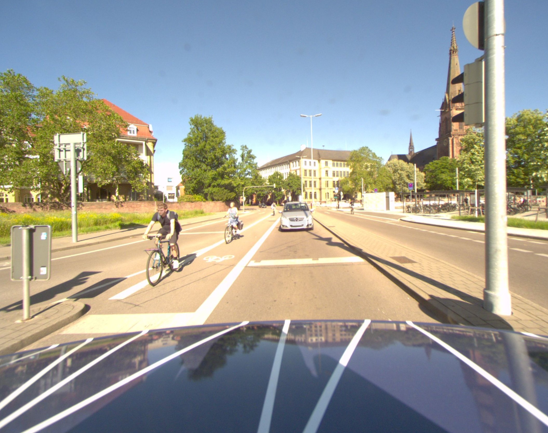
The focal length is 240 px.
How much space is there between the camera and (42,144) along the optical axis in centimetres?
3050

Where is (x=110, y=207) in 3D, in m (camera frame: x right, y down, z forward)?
(-23.96, -1.37, 36.42)

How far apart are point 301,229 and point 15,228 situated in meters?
14.6

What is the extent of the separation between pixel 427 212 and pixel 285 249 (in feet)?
78.7

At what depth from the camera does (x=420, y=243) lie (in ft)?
28.0

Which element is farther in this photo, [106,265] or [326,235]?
[326,235]

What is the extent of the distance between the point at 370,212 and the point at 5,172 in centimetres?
4680

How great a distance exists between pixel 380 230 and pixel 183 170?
72.8 m

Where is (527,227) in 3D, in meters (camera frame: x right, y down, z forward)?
(12.74, 0.56, 11.16)

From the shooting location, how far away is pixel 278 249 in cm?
850

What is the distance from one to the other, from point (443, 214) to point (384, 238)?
20.0 m

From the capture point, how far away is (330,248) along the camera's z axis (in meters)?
8.20

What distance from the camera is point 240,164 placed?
54453 mm

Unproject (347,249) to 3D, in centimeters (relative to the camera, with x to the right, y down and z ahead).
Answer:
(245, 110, 776)

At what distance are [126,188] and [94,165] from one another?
1514 cm

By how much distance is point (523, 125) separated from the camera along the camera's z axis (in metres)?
48.0

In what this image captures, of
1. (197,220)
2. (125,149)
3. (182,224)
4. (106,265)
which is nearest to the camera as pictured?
(106,265)

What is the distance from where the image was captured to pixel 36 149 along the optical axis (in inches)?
1165

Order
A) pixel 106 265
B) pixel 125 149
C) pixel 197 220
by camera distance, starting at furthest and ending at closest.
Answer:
1. pixel 125 149
2. pixel 197 220
3. pixel 106 265

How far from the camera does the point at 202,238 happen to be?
12.8 m

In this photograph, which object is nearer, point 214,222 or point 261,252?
point 261,252

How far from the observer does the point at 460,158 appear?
55.8 meters

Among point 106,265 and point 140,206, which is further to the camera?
point 140,206
